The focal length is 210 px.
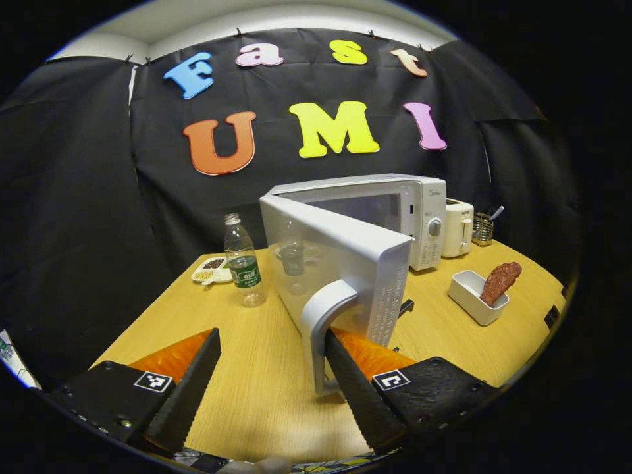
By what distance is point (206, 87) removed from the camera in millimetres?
624

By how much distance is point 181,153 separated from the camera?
68.9 cm

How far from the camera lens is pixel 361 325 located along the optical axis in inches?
5.28

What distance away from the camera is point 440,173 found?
2.954 feet

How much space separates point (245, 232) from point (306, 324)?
31.6 cm

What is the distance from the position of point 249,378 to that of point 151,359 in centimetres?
23.0

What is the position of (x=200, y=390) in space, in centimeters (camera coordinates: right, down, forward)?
(-5.8, 10.0, 7.4)

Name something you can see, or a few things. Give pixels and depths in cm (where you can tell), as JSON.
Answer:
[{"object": "small white dish", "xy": [471, 299]}, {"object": "clear water bottle", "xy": [244, 263]}, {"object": "white microwave", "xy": [422, 217], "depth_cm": 43.5}, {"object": "brown drumstick-shaped food", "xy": [501, 280]}, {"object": "snack plate", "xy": [213, 267], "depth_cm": 60.9}]

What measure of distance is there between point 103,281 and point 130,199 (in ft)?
1.363

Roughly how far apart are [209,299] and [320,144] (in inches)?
30.53

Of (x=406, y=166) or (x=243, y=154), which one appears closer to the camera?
(x=243, y=154)

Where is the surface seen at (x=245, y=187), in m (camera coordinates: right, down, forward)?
(-0.277, -0.232, 0.794)

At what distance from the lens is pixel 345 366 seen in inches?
3.82

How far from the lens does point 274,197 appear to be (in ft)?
1.233

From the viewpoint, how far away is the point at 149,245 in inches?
27.90

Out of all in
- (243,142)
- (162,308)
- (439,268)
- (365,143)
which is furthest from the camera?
(365,143)

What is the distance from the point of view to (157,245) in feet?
2.420

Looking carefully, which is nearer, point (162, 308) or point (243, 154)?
point (162, 308)
